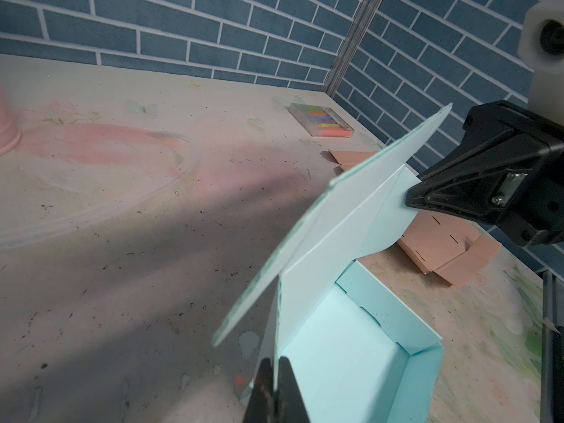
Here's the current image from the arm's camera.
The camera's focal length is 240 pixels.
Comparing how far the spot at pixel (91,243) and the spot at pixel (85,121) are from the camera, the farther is the spot at pixel (85,121).
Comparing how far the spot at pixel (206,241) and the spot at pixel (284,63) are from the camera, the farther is the spot at pixel (284,63).
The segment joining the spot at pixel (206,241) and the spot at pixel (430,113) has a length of 697 millimeters.
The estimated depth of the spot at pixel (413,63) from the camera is 681 millimeters.
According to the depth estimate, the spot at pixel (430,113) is 676 millimeters from the camera.
